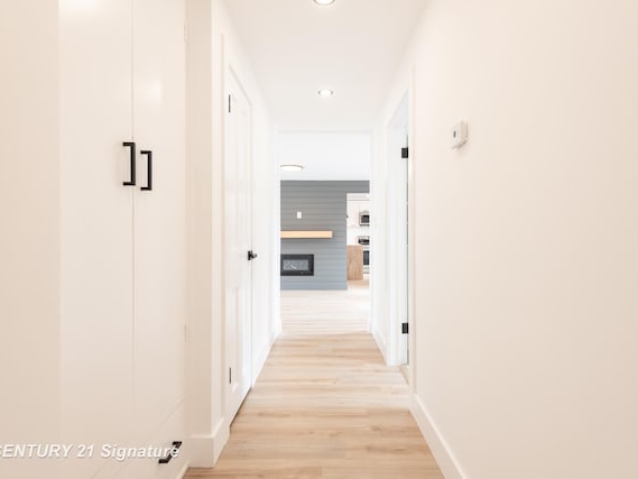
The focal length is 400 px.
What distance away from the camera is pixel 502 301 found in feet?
4.02

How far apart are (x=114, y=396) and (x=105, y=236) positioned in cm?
49

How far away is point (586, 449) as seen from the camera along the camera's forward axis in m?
0.83

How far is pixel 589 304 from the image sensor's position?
82 cm

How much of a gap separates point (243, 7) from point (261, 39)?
35cm

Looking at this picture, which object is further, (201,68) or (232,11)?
(232,11)

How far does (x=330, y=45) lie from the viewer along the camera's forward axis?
2560mm

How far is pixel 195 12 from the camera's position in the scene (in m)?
1.86

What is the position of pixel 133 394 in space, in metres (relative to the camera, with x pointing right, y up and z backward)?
(-0.62, -0.52, -1.34)

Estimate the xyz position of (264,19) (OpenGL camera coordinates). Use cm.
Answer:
(-31, 126, -228)

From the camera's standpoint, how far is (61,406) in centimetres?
97

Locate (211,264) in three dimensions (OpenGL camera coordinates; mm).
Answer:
(-500, -115, -1859)

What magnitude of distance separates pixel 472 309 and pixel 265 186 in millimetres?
2462

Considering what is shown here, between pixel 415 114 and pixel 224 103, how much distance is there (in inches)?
43.5

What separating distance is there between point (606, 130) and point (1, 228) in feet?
4.04

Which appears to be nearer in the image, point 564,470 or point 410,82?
point 564,470

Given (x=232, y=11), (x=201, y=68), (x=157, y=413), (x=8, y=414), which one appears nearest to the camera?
(x=8, y=414)

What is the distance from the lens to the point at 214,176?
190cm

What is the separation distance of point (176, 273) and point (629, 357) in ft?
5.07

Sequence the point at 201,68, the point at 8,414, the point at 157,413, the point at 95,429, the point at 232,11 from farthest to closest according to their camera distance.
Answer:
the point at 232,11, the point at 201,68, the point at 157,413, the point at 95,429, the point at 8,414

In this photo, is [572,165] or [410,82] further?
[410,82]

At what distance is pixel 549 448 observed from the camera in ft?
3.17

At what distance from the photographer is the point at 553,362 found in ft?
3.12
